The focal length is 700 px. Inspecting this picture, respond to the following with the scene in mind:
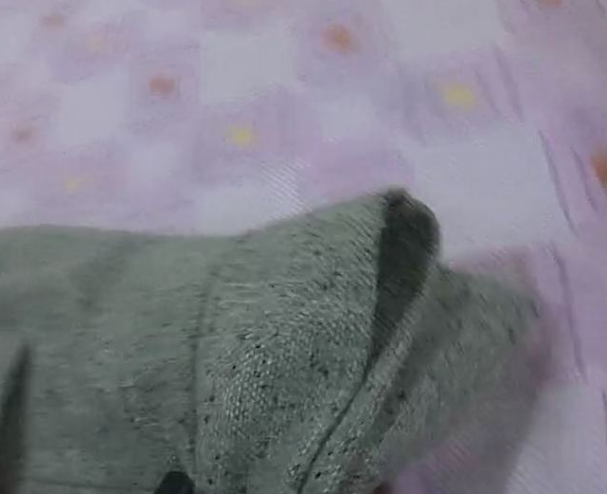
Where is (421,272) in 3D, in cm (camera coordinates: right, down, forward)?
(2.4, 0.5, 14.0)

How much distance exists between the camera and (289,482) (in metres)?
0.125

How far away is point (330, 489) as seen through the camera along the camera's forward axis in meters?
0.121

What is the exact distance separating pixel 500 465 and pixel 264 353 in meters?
0.068

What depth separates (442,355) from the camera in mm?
137

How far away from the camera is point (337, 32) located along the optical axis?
26.6cm

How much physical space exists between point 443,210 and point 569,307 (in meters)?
0.048

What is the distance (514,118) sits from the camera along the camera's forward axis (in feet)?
0.691

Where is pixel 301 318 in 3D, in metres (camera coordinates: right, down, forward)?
(0.000, 0.014, 0.136)

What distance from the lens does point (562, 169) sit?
0.639 ft

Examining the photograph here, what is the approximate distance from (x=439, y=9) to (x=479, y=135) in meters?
0.065

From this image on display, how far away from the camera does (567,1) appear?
0.228 metres

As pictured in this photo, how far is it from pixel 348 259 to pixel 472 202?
0.074 metres

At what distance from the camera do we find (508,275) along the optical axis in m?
0.184

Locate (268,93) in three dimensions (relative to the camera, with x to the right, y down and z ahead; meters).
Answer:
(-0.013, -0.058, 0.262)

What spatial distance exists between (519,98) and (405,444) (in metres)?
0.129

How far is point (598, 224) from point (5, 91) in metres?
0.298

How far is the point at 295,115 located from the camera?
250 millimetres
